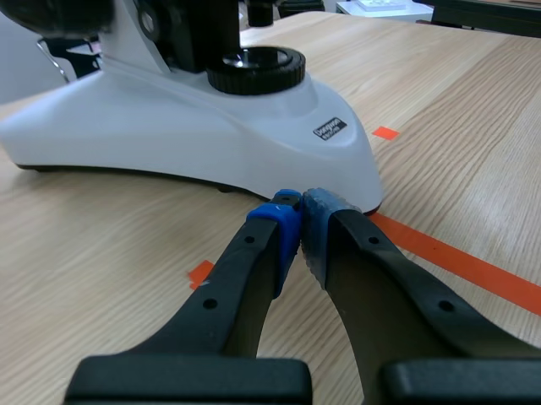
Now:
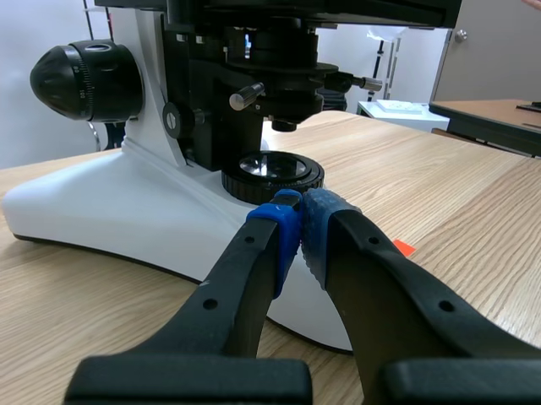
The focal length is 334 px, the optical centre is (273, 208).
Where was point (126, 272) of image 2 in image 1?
[132, 185]
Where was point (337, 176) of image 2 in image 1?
[320, 77]
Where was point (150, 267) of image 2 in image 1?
[154, 178]
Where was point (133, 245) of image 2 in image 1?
[134, 157]
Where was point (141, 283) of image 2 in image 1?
[148, 191]
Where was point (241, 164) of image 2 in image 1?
[224, 60]
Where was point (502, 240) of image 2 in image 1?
[481, 115]
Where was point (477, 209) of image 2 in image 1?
[458, 91]
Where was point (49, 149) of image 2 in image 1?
[16, 97]
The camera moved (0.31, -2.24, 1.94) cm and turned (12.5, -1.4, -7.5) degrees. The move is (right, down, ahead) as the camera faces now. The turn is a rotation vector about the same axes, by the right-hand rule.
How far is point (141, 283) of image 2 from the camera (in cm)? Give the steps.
Match in image 1: (148, 191)
Lens distortion: small
Without the rotation = (148, 191) rotated by (-12.5, 1.4, 7.5) degrees = (155, 248)
Parallax in y = 248 - 283 = -35 px
Pixels from centre = 248 - 208 = 40 px
Depth = (focal length · move down - pixels from centre · move ahead) / parallax = (334 · (-2.24) - 40 · 1.94) / (-35) = (-748.16 - 77.6) / (-35) = -825.76 / (-35) = 23.6 cm
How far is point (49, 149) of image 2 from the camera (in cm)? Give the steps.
Match in image 1: (16, 97)
Lens distortion: small
Without the rotation = (16, 97) rotated by (-12.5, 1.4, 7.5) degrees = (53, 145)
Parallax in x = 53 - 49 = 4 px, too small to triangulate
Estimated depth ≈ 121.6 cm
